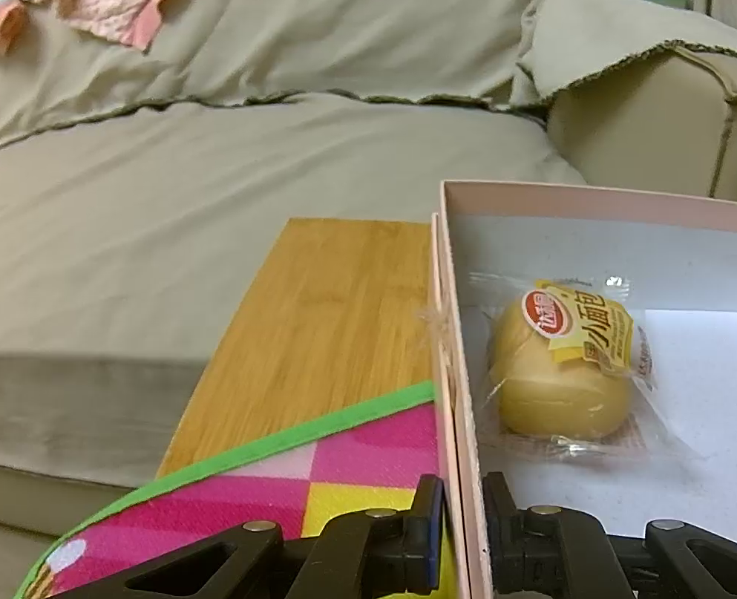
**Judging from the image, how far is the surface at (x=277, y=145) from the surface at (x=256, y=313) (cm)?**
42.2 cm

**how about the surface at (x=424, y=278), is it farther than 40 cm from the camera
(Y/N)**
N

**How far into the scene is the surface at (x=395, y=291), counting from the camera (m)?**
0.296 m

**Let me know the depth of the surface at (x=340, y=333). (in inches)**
10.6 in

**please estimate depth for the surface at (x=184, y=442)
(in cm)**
21.5 cm

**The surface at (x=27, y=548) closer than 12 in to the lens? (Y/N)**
N

